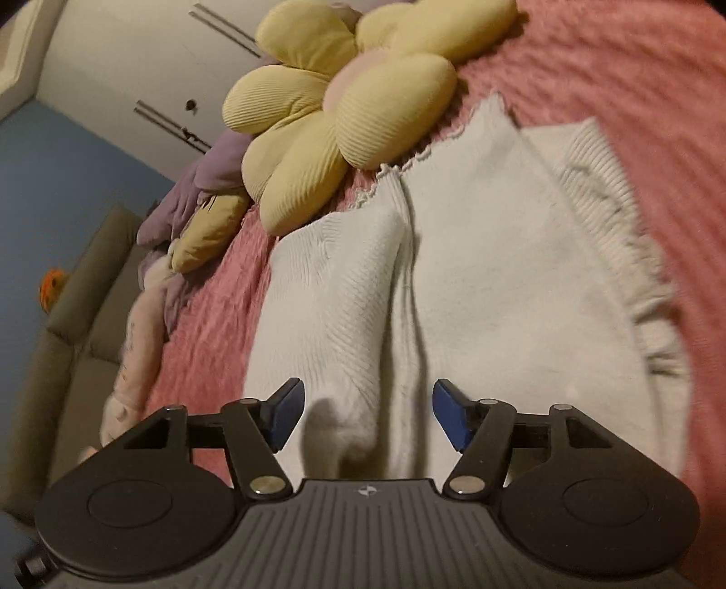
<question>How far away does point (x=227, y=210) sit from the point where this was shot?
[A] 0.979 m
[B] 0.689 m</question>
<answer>[B]</answer>
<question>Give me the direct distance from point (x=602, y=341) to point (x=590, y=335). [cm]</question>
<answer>0.6 cm</answer>
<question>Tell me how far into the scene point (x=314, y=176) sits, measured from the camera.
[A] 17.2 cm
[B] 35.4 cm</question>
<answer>[B]</answer>
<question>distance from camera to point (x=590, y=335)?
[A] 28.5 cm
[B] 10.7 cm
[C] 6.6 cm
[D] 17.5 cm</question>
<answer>[B]</answer>
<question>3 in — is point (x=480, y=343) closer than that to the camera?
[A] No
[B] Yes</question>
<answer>[A]</answer>
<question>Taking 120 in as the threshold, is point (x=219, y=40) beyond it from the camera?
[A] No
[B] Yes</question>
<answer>[A]</answer>
